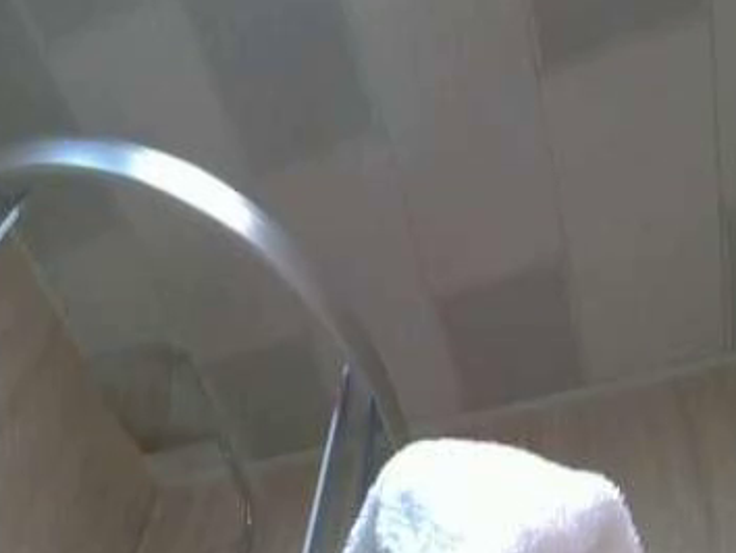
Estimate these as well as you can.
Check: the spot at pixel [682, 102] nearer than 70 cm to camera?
nope
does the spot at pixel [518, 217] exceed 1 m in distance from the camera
yep
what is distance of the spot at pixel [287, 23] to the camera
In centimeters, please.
Somewhere near 131.6 cm.
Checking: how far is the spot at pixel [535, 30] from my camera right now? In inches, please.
The depth is 49.2 in.
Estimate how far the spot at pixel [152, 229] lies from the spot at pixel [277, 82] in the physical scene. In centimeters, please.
Looks like 41.1 cm.
